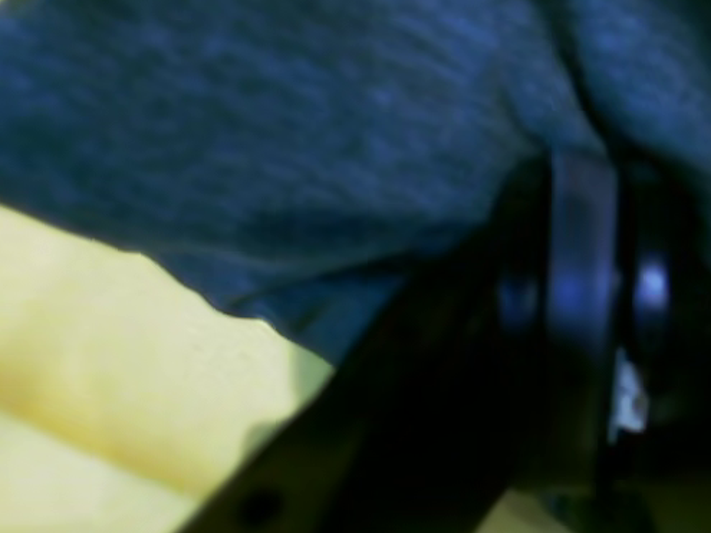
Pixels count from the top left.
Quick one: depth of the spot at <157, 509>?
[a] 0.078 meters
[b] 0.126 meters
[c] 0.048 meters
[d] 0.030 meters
b
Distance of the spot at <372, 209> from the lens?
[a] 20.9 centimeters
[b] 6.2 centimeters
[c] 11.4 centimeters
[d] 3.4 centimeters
c
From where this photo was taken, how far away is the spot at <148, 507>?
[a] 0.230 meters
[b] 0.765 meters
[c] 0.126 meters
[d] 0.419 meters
c
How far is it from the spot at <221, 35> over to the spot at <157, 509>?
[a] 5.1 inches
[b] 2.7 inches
b
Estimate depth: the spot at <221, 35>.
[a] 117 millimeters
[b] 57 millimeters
a
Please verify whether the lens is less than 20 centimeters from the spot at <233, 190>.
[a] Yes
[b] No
a
